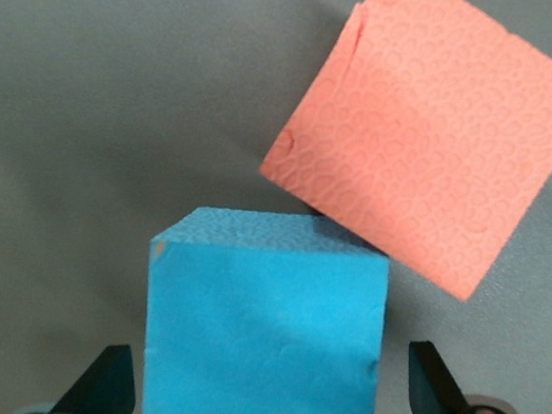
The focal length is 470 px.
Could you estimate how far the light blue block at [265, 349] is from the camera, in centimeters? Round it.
~12 cm
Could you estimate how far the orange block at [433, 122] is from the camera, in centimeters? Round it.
~11 cm
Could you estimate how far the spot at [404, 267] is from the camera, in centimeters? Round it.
~17 cm
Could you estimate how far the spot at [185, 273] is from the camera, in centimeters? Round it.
~12 cm
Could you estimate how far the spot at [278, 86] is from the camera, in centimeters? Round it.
~17 cm
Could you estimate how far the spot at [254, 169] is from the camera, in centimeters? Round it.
~17 cm
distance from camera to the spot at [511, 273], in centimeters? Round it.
~17 cm
